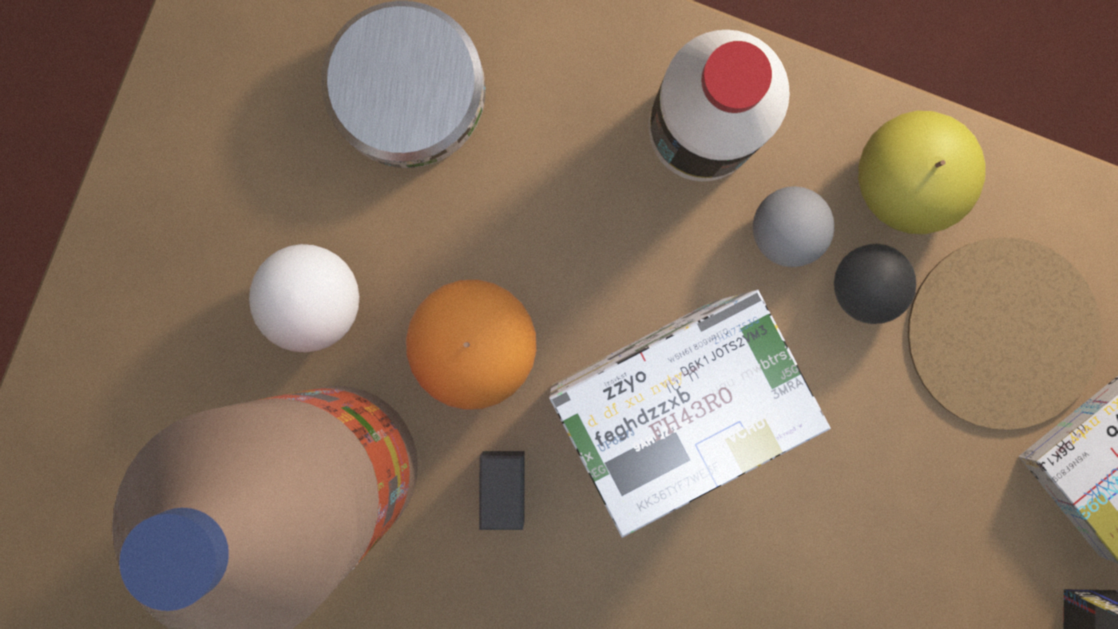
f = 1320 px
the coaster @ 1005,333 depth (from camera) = 0.716m
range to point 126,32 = 1.610m
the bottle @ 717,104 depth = 0.586m
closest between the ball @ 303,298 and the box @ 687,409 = The box
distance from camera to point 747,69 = 0.580m
